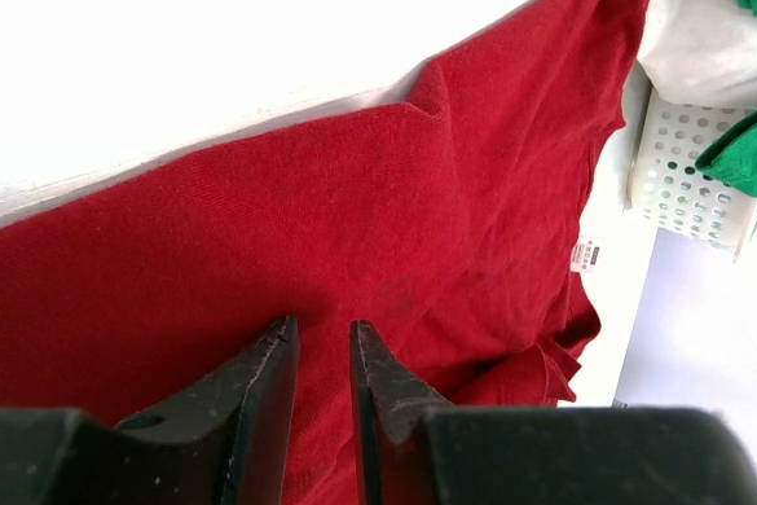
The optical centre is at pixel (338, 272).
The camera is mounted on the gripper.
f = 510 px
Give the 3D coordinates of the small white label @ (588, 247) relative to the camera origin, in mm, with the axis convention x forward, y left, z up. (361, -178, 18)
